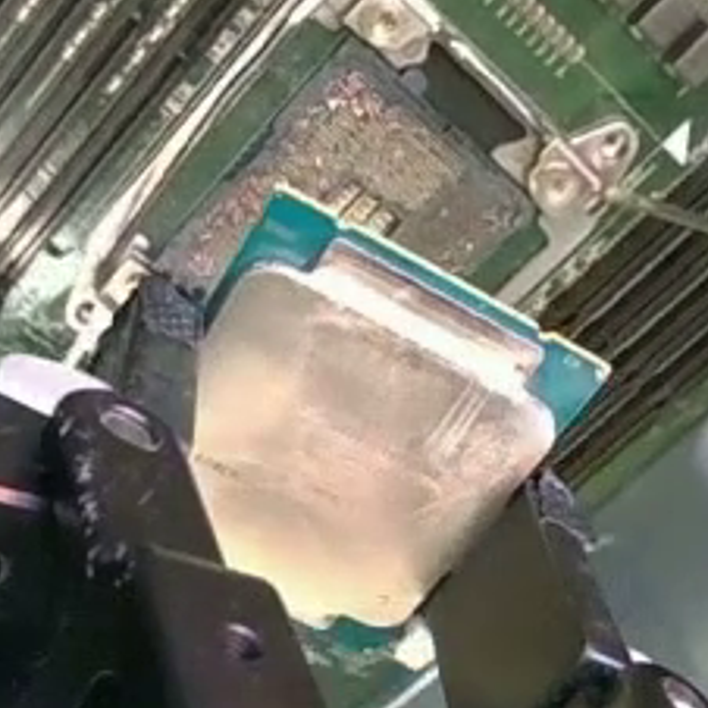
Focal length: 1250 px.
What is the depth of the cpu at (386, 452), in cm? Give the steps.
Actual span ≈ 4.1 cm
Edges: (199, 347), (496, 515)
Span in pixels = √((496 - 199)² + (515 - 347)²) = 341 px
Distance = focal length · actual span / span in pixels = 1250 · 4.1 / 341 = 15.0 cm
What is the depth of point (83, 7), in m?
0.22
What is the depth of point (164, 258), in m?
0.25
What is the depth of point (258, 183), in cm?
23.9
